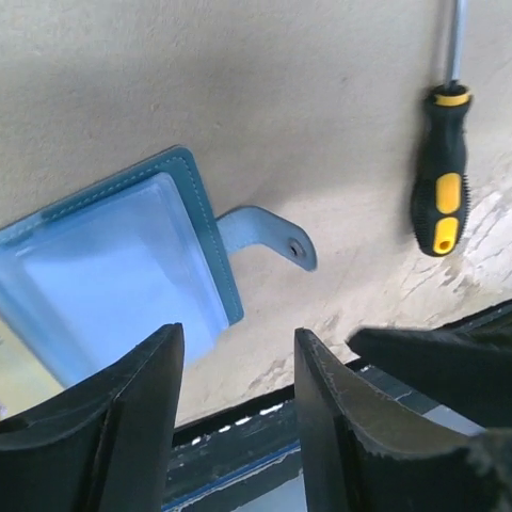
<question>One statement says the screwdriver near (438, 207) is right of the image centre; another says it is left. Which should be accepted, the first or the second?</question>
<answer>The first.</answer>
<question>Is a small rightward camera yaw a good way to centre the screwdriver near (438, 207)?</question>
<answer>Yes.</answer>
